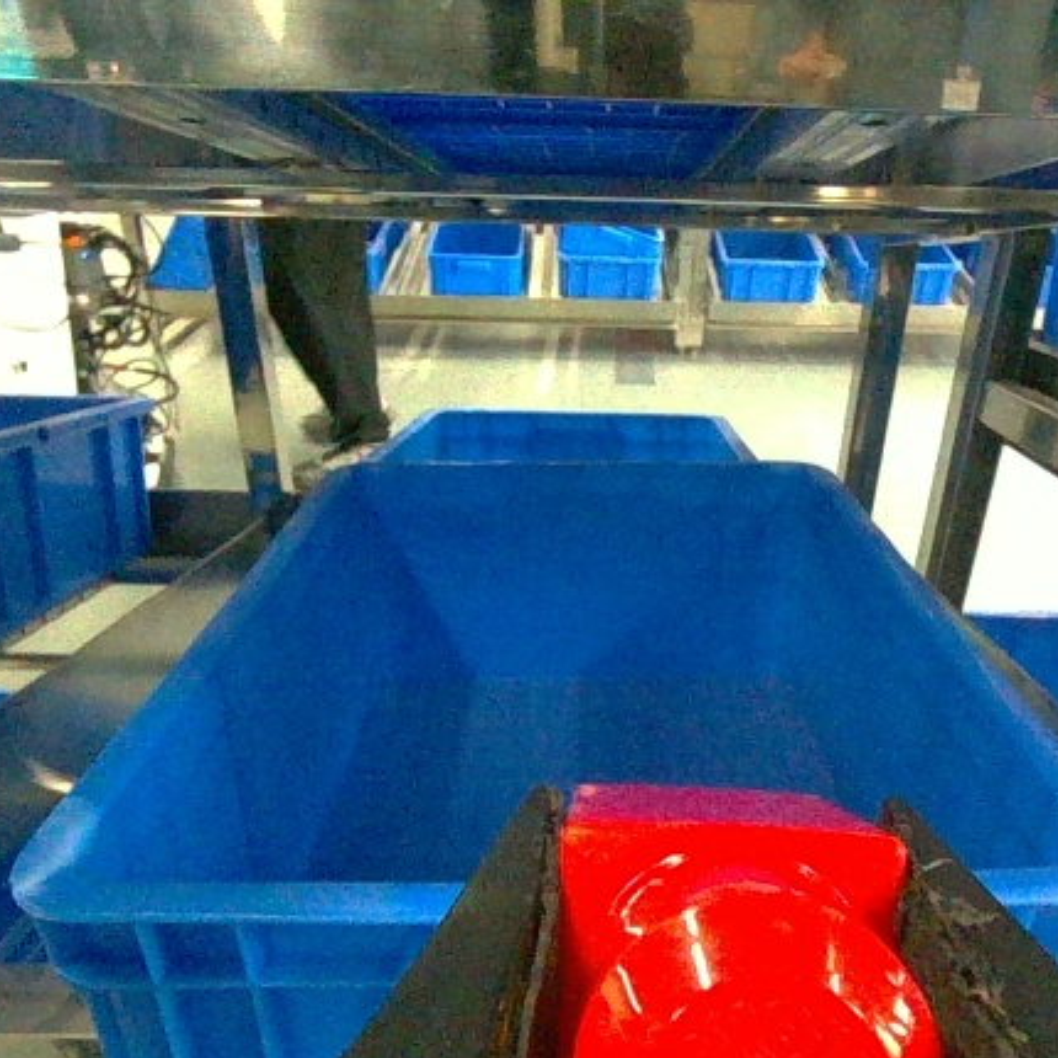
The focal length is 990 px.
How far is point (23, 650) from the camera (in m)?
0.953
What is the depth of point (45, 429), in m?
0.842
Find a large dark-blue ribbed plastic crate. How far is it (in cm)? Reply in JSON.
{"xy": [549, 668], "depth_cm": 72.0}
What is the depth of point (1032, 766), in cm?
33.0
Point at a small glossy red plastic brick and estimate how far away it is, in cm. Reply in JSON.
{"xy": [744, 1037], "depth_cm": 6.8}
